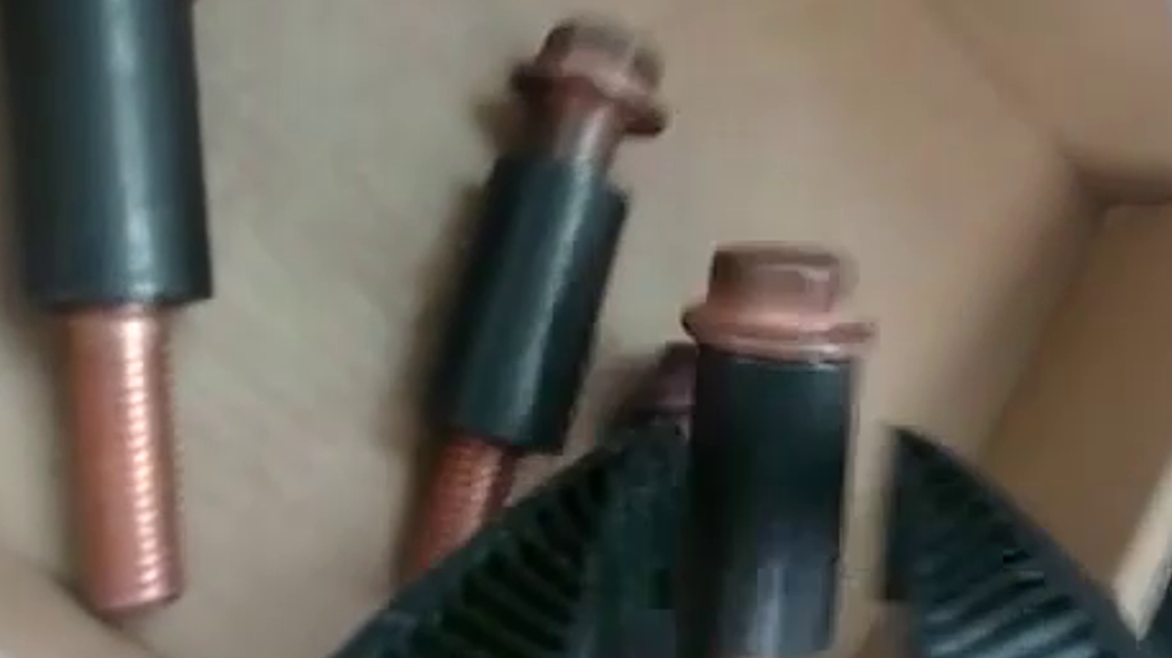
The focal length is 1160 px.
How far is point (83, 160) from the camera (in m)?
0.126
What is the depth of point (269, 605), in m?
0.145
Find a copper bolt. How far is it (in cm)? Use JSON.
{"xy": [118, 369], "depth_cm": 13.1}
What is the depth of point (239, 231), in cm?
14.8
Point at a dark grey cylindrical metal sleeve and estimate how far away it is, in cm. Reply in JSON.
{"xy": [95, 26], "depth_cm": 12.7}
